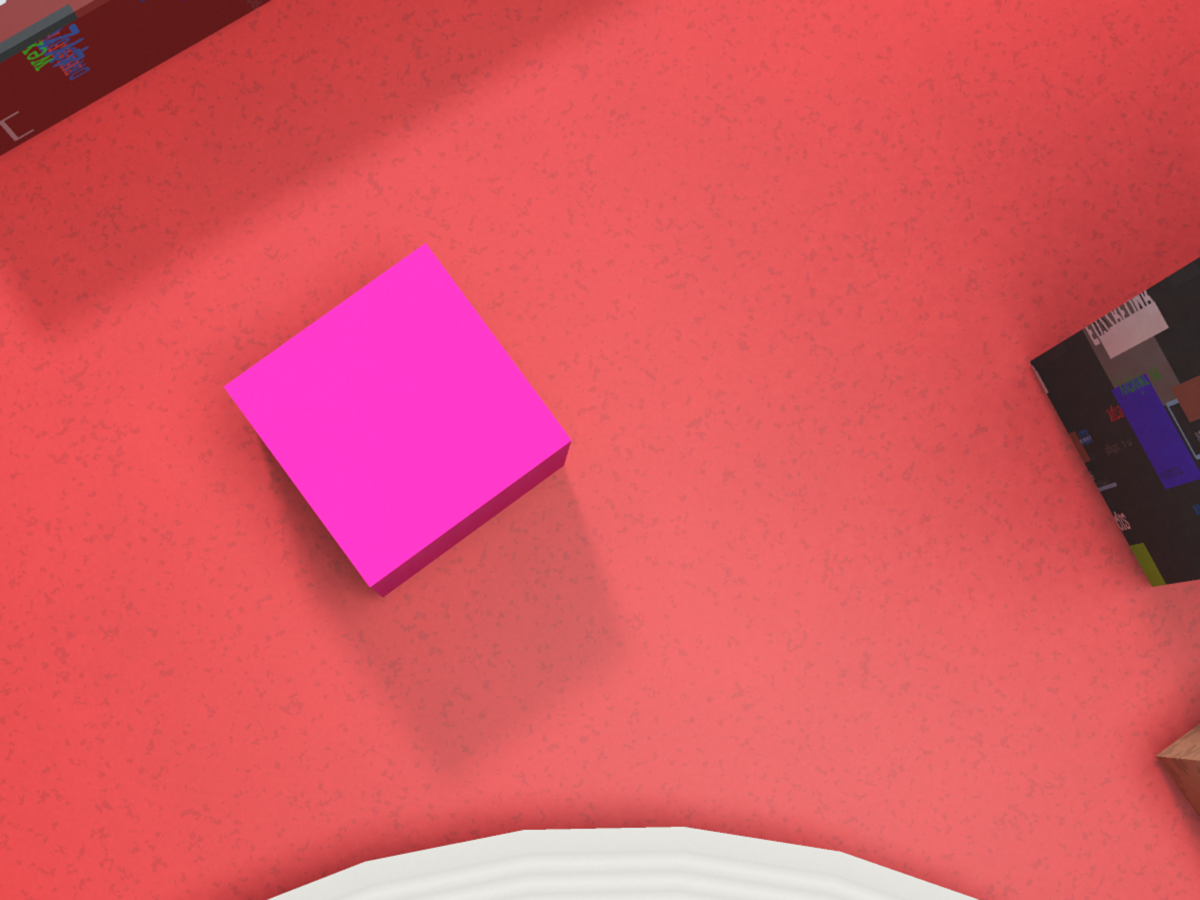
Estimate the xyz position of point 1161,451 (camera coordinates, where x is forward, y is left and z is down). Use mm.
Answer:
(294, -76, 0)

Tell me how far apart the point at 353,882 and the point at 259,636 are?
4.2 cm

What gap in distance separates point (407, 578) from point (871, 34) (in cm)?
11.0

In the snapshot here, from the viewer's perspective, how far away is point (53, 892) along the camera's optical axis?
316 millimetres

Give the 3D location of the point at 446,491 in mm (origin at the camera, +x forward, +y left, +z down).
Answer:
(292, 21, 6)

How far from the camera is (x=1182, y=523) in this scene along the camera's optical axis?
0.986 feet

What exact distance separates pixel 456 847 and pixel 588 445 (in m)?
0.064

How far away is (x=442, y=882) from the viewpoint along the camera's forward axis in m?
0.302

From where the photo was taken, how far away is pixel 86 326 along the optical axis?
325mm

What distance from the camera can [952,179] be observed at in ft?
1.095

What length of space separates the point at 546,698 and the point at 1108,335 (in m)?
0.097

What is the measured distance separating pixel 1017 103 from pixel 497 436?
0.103 meters

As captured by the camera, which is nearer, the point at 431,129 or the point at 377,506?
the point at 377,506

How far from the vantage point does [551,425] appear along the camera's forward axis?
0.293 m

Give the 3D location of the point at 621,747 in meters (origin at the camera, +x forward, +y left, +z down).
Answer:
(0.322, -0.003, 0.044)

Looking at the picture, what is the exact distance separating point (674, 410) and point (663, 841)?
2.57 inches

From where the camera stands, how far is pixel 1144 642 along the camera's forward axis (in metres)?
0.327

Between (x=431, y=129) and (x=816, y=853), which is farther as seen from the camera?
(x=431, y=129)

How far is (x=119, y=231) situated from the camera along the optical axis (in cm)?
32.7

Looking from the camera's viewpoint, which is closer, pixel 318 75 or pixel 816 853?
pixel 816 853

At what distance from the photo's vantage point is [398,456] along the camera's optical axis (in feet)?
0.957
